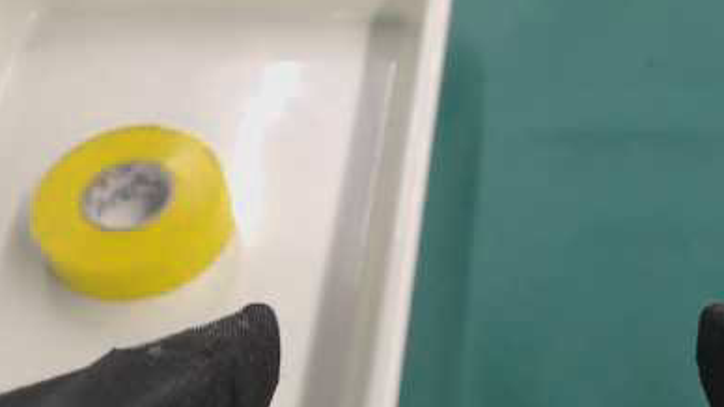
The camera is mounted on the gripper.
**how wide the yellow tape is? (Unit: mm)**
73 millimetres

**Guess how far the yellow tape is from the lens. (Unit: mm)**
465 millimetres

